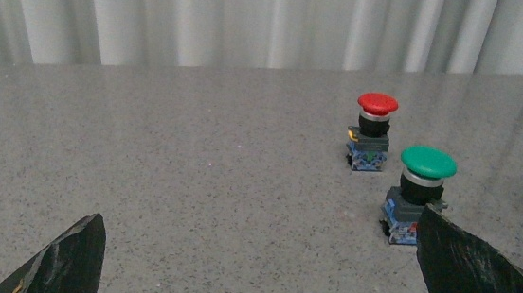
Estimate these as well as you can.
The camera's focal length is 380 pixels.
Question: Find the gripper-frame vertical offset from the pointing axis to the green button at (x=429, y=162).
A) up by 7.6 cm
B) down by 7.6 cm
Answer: B

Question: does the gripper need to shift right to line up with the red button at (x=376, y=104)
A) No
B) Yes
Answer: B

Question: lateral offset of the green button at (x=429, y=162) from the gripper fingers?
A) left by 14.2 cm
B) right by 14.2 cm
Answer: B

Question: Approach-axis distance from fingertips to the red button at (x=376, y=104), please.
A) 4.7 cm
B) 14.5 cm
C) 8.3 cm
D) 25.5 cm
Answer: D

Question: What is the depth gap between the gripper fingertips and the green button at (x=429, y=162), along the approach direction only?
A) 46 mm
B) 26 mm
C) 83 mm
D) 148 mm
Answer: D

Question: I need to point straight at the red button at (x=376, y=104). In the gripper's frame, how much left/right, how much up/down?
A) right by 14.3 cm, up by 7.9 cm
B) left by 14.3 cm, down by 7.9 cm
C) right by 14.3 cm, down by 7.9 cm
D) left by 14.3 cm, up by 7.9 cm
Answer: C

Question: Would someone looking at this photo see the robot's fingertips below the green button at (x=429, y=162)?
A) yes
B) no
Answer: A

